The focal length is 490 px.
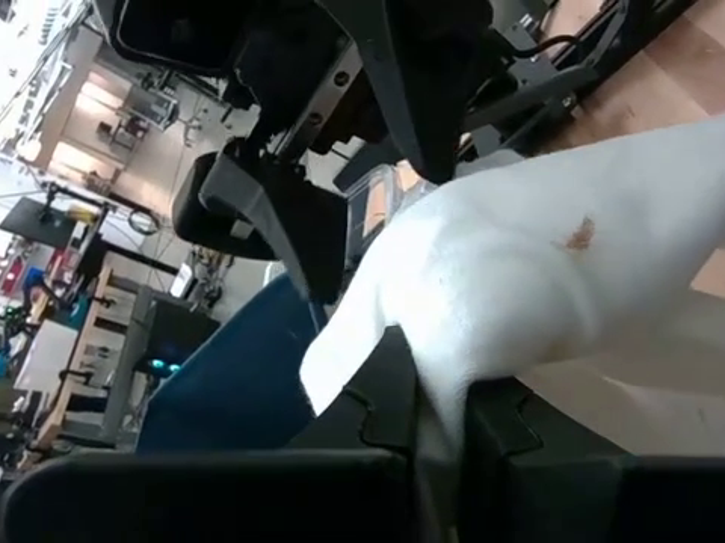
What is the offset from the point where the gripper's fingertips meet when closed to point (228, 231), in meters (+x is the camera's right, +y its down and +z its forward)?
(-0.078, -0.039, 0.127)

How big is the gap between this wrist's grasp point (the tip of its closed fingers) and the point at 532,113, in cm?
52.3

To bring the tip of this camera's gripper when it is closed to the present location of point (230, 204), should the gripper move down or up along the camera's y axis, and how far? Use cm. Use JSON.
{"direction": "up", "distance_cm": 4.9}

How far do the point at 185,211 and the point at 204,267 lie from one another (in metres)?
2.13

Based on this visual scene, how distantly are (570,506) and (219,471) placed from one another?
0.03 m

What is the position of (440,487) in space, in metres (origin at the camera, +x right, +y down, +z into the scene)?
(0.012, 0.034, 0.076)

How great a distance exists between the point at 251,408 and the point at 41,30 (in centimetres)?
373.9

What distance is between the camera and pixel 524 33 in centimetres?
51.9

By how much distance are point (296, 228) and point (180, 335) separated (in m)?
2.51

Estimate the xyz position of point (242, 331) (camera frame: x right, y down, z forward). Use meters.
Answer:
(-0.090, 0.045, 0.371)

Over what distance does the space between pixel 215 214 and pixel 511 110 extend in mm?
406

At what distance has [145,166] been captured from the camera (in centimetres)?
336.3

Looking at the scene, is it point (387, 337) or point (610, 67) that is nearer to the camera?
point (387, 337)

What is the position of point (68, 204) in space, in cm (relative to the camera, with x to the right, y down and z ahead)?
(-130.0, -29.8, 221.7)

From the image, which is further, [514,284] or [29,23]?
[29,23]

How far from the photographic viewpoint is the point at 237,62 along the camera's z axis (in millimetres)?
198

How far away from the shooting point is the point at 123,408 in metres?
2.49

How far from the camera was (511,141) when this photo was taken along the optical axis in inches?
22.29

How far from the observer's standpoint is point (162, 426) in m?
0.45

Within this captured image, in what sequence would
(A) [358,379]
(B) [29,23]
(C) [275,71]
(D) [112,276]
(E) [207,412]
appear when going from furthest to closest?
(B) [29,23], (D) [112,276], (E) [207,412], (C) [275,71], (A) [358,379]

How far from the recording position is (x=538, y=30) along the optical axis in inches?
23.85

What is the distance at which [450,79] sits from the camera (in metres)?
0.15

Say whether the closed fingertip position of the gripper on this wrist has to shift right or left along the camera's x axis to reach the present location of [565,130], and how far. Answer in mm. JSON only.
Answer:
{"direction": "right", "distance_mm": 221}

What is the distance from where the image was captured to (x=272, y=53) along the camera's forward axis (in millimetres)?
196

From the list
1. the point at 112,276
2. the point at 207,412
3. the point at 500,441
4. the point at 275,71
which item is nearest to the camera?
the point at 500,441

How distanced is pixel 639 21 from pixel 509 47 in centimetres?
14.8
